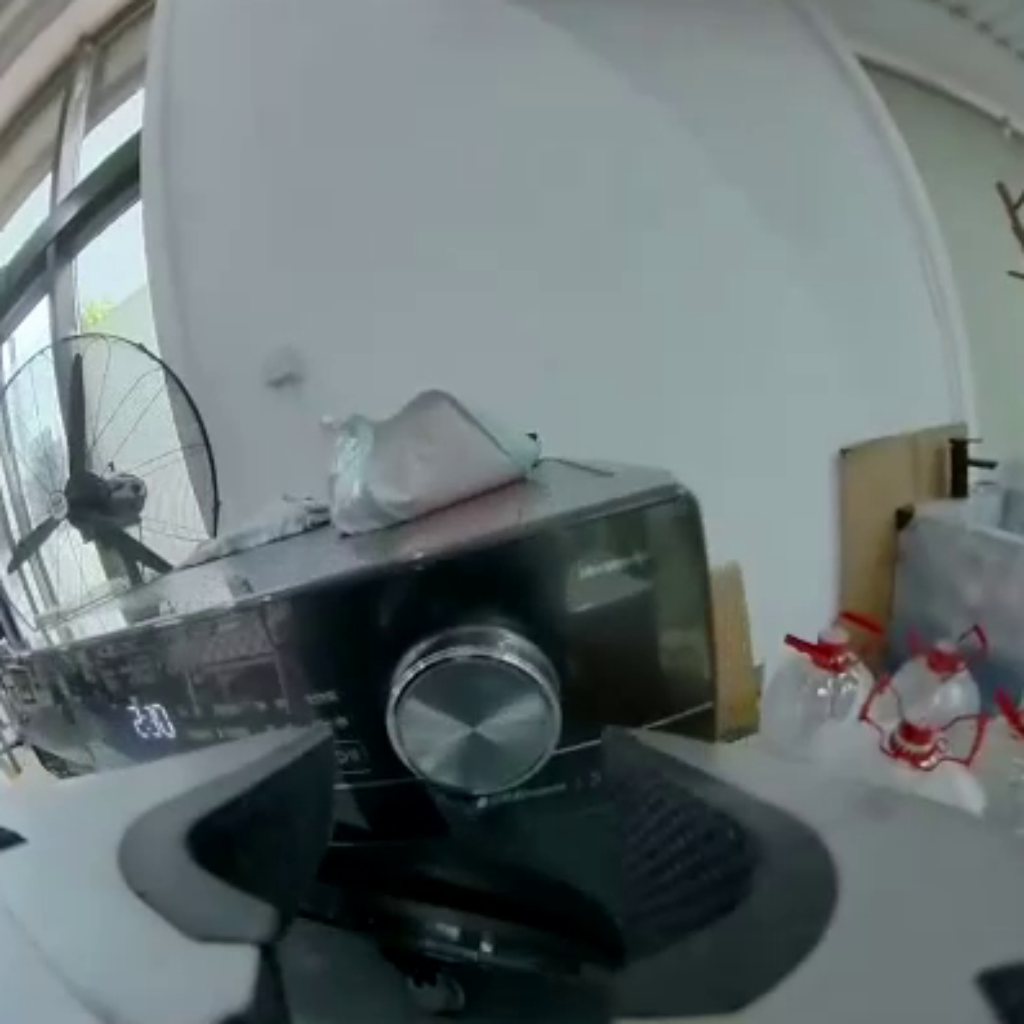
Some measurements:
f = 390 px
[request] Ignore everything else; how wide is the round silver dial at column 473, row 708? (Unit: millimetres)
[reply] around 70 mm
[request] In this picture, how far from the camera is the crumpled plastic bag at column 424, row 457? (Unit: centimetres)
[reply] around 27.8 cm
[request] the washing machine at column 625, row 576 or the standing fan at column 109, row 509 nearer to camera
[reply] the washing machine
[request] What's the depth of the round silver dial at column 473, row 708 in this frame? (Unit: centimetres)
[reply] around 14.6 cm
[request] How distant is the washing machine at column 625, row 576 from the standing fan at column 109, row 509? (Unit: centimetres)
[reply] around 117.0 cm
